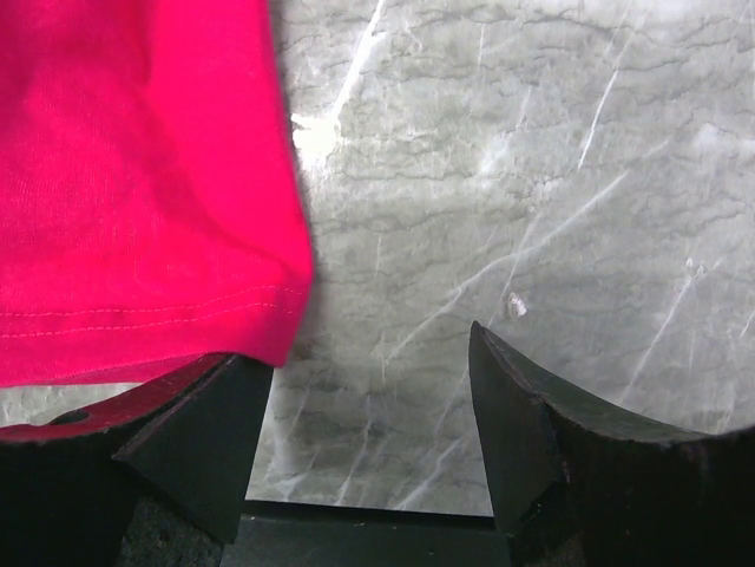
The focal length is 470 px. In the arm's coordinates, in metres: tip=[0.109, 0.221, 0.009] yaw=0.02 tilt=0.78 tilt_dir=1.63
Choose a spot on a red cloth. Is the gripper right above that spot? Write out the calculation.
Red cloth: at (156, 253)
Going straight down, the gripper lands at: (371, 336)
Error right in the image ≈ -0.064 m
Error up in the image ≈ 0.028 m
Image right, in the arm's axes = (cos(yaw), sin(yaw)) = (cos(0.02), sin(0.02)) = (1.000, 0.020)
Image up, in the arm's axes = (-sin(yaw), cos(yaw)) = (-0.020, 1.000)
Move = error right × image right + error up × image up = -0.064 × (1.000, 0.020) + 0.028 × (-0.020, 1.000) = (-0.065, 0.027) m
Target = tip + move = (0.109, 0.221) + (-0.065, 0.027) = (0.044, 0.248) m
Distance to move = √((-0.065)² + 0.027²) = 0.070 m
Lined up (within 0.02 m)? 0.070 ≥ 0.02, so no
